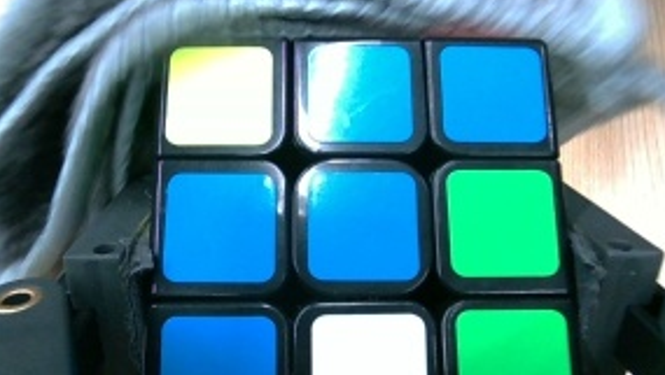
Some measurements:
The direct distance between the puzzle cube at <360, 243> and the spot at <124, 75> works out to 6.0 centimeters.
Between the spot at <124, 75> and the spot at <206, 310>, the one that comes first in depth is the spot at <206, 310>.
The puzzle cube at <360, 243> appears at a camera distance of 7.9 centimeters.
Relative to the camera, the spot at <456, 133> sits at a depth of 8.5 centimeters.
